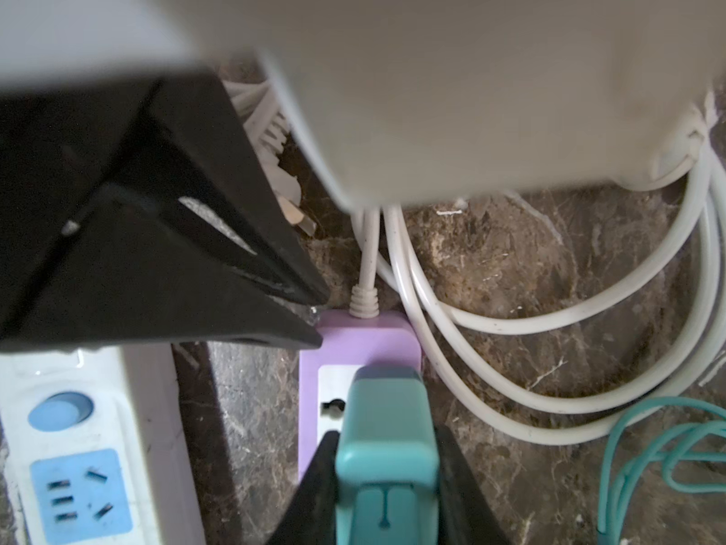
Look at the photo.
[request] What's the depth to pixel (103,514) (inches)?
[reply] That's 5.2 inches.
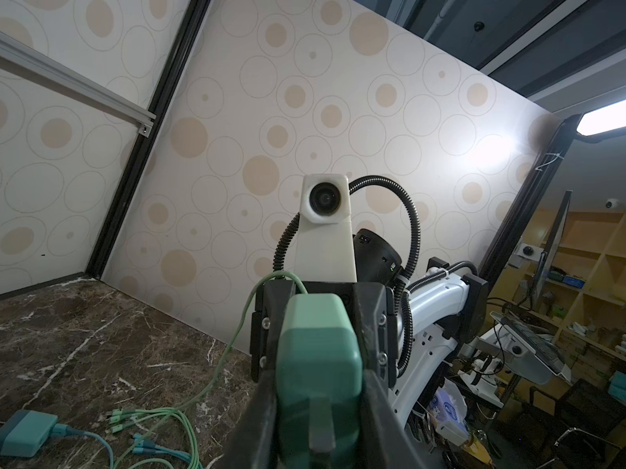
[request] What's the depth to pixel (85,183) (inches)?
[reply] That's 24.9 inches.
